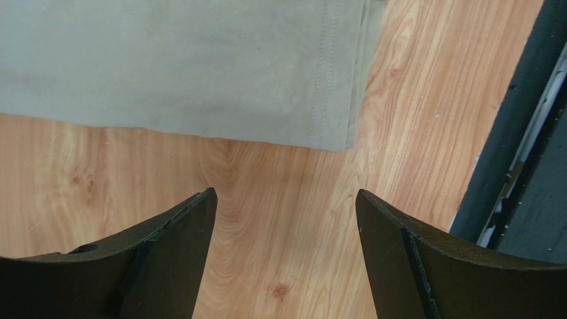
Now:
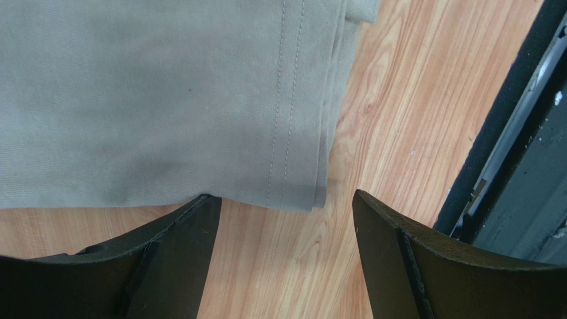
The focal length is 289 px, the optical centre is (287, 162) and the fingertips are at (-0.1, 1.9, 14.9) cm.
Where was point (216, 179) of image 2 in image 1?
[272, 122]
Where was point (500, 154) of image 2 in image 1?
[534, 133]
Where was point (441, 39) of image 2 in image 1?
[454, 19]
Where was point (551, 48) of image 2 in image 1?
out of view
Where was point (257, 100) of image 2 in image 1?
[305, 59]
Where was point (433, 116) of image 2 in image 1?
[454, 83]
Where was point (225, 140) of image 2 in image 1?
[280, 89]
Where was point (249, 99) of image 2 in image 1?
[299, 59]
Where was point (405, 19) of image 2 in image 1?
[422, 3]
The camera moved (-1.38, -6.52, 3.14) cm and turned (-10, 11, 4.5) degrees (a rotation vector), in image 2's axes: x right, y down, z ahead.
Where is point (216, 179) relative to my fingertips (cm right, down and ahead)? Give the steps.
Same point in image 1: (272, 122)
Lens distortion: small
With the camera's turn undone = (272, 122) rotated by (10, -11, -4.5) degrees = (208, 70)
Disparity in y = 70 − 179 = -109 px
Pixels from centre = 70 − 162 = -92 px
Depth = (focal length × move down − pixels from centre × move ahead) / disparity = (289 × (-6.52) − (-92) × 3.14) / (-109) = (-1884.28 − (-288.88)) / (-109) = -1595.4 / (-109) = 14.6 cm
Right of the camera = (x − centre x) × depth / focal length = (216 − 287) × 14.6 / 289 = -3.6 cm
Down from the camera = (y − centre y) × depth / focal length = (179 − 162) × 14.6 / 289 = 0.9 cm
Offset = (right, down, depth) − fingertips = (-3.6, 0.9, 14.6) − (-0.1, 1.9, 14.9) = (-3.5, -1.0, -0.3) cm
Would the fingertips close on that exact spot? maybe
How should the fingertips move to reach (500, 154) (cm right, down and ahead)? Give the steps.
Same point in image 1: (534, 133)
Lens distortion: small
With the camera's turn undone = (534, 133) rotated by (10, -11, -4.5) degrees = (453, 72)
Disparity in y = 72 − 154 = -82 px
Pixels from centre = 72 − 162 = -90 px
Depth = (focal length × move down − pixels from centre × move ahead) / disparity = (289 × (-6.52) − (-90) × 3.14) / (-82) = (-1884.28 − (-282.6)) / (-82) = -1601.68 / (-82) = 19.5 cm
Right of the camera ≈ 14.6 cm
Down from the camera ≈ -0.5 cm
Offset = (right, down, depth) − fingertips = (14.6, -0.5, 19.5) − (-0.1, 1.9, 14.9) = (14.7, -2.4, 4.6) cm
Would the fingertips close on that exact spot? no
